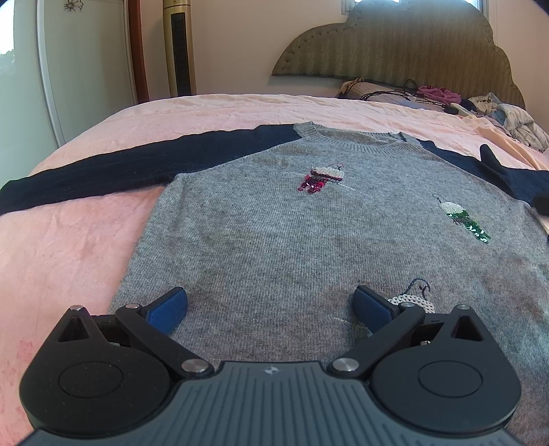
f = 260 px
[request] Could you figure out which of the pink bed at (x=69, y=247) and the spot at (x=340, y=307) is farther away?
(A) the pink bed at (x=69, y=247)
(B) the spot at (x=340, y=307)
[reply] (A)
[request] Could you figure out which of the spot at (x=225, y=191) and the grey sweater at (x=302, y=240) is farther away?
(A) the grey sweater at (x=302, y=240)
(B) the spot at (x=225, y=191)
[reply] (B)
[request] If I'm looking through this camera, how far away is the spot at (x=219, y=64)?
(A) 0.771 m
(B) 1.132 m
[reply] (B)
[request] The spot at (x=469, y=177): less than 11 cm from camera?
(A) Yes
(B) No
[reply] (B)
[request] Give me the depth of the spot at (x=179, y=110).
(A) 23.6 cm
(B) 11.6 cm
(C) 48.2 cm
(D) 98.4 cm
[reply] (C)
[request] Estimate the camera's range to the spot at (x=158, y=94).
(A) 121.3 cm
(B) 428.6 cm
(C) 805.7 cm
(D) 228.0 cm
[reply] (A)
